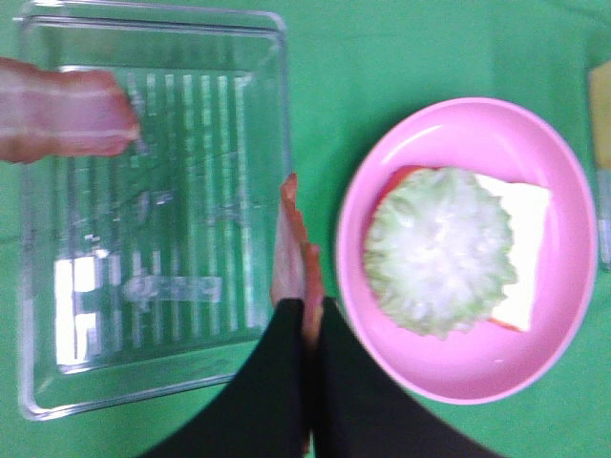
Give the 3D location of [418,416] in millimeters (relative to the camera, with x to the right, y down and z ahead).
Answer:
(17, 30, 69)

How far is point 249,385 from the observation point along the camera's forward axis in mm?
79

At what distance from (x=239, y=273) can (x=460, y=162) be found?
0.18 m

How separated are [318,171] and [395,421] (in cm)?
25.8

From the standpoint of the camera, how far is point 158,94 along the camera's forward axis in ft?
0.94

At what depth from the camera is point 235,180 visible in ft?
0.98

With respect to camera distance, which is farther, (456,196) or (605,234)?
(605,234)

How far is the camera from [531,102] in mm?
383

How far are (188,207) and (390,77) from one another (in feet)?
0.56

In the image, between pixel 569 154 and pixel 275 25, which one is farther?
pixel 569 154

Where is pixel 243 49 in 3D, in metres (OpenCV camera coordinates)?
(-0.035, -0.092, 0.273)

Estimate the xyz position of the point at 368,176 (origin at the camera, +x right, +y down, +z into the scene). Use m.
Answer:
(0.042, -0.021, 0.310)

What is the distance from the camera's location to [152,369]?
0.909 feet

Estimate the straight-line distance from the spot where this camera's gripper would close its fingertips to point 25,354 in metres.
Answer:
0.16

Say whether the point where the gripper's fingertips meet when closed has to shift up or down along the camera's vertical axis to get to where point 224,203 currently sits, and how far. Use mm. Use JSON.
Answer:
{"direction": "up", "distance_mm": 35}

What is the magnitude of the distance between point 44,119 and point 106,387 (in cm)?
15.0

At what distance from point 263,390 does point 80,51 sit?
9.72 inches

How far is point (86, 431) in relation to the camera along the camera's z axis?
264 mm

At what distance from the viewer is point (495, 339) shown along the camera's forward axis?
13.99 inches

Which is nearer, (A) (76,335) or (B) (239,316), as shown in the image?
(A) (76,335)

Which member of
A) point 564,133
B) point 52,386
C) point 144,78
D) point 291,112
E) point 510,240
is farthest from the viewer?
point 564,133

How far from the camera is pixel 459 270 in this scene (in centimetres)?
32.3

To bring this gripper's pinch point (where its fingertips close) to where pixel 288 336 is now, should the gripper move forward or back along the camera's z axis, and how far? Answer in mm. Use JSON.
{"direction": "back", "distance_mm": 25}

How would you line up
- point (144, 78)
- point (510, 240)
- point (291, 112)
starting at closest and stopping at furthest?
point (144, 78), point (291, 112), point (510, 240)

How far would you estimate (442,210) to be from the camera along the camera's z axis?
1.043 ft

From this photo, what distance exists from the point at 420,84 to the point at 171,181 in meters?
0.19

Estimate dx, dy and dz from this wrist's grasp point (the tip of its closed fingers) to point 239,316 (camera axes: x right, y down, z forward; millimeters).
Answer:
(-40, 36, 174)
